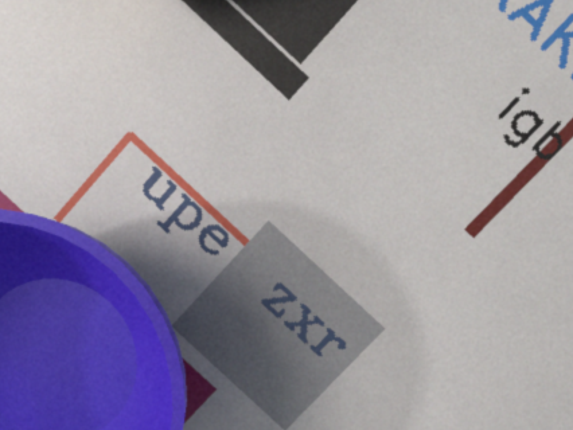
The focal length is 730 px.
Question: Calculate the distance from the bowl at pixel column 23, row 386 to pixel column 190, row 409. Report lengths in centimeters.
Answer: 4.8 centimeters

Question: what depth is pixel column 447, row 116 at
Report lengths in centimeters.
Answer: 19.4 centimeters

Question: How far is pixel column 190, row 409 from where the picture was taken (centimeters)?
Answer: 21.0 centimeters

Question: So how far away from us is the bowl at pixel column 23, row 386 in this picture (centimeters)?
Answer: 21.1 centimeters

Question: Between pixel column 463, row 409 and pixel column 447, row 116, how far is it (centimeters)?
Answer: 8.1 centimeters

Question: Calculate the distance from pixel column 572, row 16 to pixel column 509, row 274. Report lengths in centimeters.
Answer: 6.9 centimeters

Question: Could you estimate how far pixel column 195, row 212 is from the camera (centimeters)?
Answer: 20.5 centimeters

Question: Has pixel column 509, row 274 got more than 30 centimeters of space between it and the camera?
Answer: No

